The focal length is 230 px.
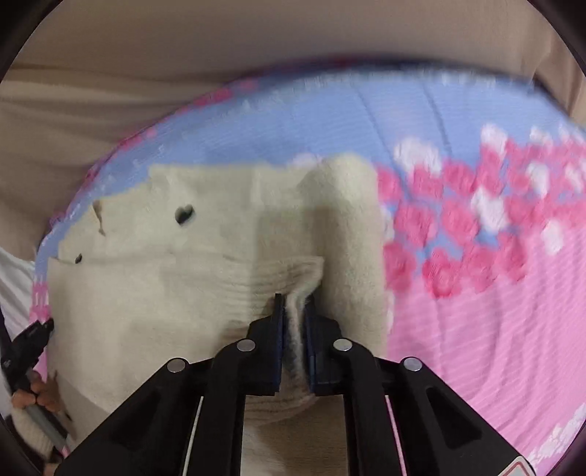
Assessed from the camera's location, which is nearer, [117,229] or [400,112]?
[400,112]

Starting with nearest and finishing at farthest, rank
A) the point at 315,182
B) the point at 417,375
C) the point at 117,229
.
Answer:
the point at 417,375 < the point at 315,182 < the point at 117,229

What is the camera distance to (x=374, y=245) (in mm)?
105

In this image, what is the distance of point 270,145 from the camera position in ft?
0.649

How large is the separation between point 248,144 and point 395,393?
22.5cm

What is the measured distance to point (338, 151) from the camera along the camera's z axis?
17.6cm

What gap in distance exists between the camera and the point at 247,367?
6.9 cm

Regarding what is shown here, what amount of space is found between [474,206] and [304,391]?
0.563 feet

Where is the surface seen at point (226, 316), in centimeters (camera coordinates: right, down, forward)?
(-4.2, 4.6, 13.3)

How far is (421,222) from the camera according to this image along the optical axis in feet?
0.455

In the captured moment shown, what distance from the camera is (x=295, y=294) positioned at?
0.110 meters

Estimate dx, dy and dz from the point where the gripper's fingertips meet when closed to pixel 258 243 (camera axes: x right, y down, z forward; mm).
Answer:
(-23, -37, 15)

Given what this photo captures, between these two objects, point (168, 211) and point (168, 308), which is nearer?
point (168, 308)

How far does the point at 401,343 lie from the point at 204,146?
0.863 ft

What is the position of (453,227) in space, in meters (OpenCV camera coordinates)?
(0.115, -0.011, 0.130)

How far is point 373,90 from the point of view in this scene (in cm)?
19.1

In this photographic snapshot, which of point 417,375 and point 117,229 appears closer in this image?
point 417,375

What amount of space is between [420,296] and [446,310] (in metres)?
0.022

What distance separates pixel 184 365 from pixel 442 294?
0.479ft

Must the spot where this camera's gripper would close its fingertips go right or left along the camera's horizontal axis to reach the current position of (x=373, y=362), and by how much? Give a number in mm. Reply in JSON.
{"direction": "right", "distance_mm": 27}

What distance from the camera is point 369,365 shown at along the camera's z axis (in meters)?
0.064

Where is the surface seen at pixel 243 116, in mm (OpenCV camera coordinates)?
(-57, -148, 230)

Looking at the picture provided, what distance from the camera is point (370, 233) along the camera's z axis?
10.6 cm

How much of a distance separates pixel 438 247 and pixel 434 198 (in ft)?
0.125

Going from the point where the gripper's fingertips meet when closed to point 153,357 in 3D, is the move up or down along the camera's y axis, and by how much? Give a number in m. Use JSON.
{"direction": "down", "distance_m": 0.053}

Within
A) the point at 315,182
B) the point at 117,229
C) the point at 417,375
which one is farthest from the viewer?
the point at 117,229

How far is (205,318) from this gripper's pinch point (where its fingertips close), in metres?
0.061
